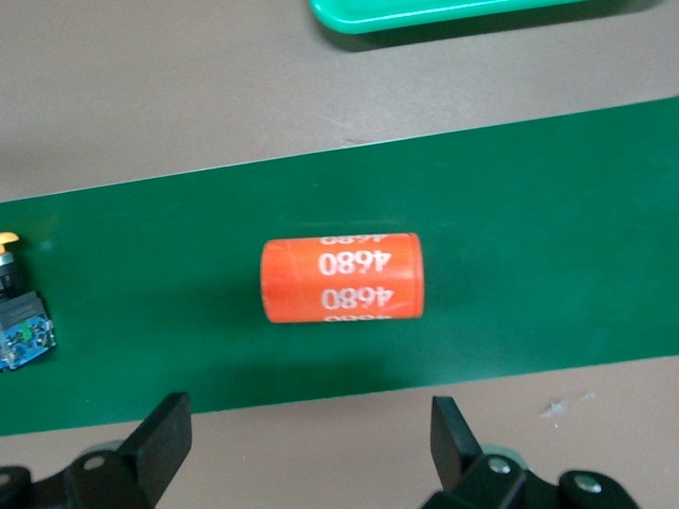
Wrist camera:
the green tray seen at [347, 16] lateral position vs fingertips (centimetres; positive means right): 1.5
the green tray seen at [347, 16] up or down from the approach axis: up
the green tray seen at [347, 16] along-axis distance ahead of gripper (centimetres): 13.0
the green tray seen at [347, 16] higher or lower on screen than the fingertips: higher
